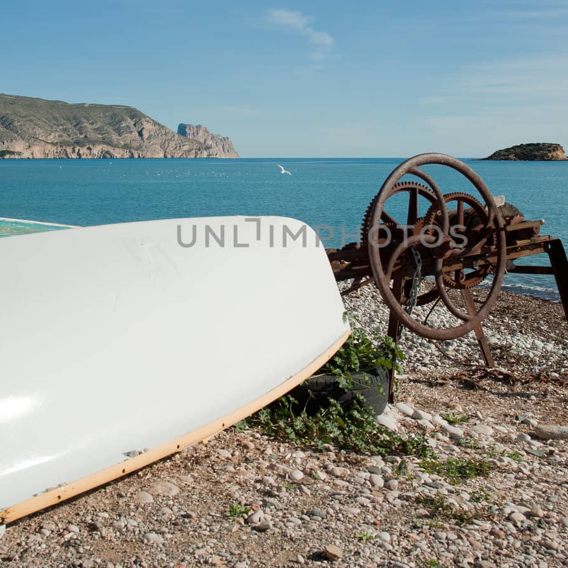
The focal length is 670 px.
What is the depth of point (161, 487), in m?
3.937
